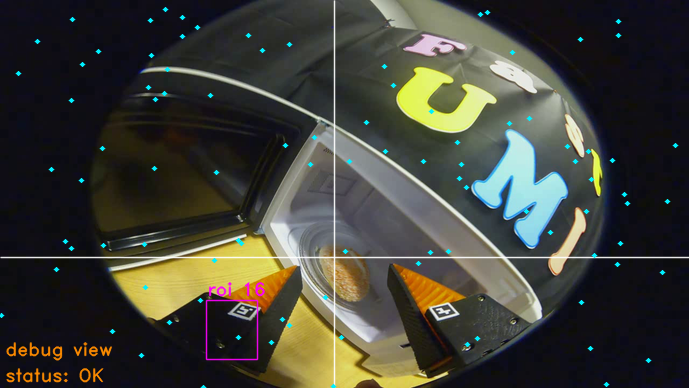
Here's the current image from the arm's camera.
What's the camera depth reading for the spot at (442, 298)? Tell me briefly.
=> Roughly 7.9cm from the viewpoint.
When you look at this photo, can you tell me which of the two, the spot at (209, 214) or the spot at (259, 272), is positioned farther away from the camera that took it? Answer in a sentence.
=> The farther one is the spot at (259, 272).
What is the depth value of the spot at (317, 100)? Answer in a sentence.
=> The camera is 67.1cm from the spot at (317, 100).
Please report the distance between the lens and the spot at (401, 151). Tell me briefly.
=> 51.8cm or so.
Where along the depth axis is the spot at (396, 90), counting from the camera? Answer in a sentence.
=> I'd estimate 51.6cm.
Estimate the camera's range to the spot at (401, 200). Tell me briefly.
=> Roughly 15.4cm.
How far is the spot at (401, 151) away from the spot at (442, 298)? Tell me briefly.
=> Best guess: 51.5cm.
